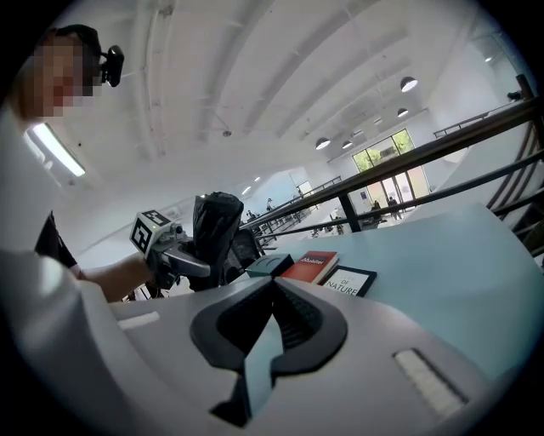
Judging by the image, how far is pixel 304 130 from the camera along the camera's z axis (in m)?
4.53

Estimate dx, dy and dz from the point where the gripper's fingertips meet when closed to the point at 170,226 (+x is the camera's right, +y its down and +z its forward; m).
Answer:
(-0.213, -0.024, 0.119)

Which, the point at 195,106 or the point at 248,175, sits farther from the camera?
the point at 248,175

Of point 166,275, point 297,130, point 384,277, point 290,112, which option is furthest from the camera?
point 297,130

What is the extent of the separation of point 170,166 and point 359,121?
6.92m

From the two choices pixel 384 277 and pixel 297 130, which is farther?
pixel 297 130

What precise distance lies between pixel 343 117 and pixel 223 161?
4.94m

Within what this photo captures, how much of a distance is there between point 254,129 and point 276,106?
98.3 centimetres

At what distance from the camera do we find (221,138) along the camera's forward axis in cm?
326.7

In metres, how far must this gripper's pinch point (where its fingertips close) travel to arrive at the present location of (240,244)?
1.13

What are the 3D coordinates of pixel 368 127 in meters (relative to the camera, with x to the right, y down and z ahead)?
(3.997, -3.679, 4.137)

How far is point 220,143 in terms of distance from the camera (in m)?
3.47

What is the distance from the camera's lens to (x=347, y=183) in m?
0.66

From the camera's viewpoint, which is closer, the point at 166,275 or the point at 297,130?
the point at 166,275

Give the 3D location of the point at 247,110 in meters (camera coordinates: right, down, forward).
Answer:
(-0.723, -2.736, 2.828)

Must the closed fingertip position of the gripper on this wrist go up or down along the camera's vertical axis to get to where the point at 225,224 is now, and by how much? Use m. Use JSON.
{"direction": "up", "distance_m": 0.036}

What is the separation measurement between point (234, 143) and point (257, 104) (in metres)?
1.43

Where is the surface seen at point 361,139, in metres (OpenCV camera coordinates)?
(3.931, -3.360, 4.681)

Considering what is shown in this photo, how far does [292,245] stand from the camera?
2.996 feet

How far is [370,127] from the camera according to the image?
13.440 ft

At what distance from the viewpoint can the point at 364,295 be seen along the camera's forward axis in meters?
0.26

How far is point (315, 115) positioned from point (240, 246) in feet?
16.34

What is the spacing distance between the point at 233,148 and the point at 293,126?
7.545ft

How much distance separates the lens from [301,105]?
3.33 m

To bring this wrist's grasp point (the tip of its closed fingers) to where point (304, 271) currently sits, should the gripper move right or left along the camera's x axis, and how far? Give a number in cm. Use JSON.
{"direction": "right", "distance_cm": 12.3}

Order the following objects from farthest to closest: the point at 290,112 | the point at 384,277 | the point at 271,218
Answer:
1. the point at 290,112
2. the point at 271,218
3. the point at 384,277

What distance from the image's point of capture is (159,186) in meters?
2.57
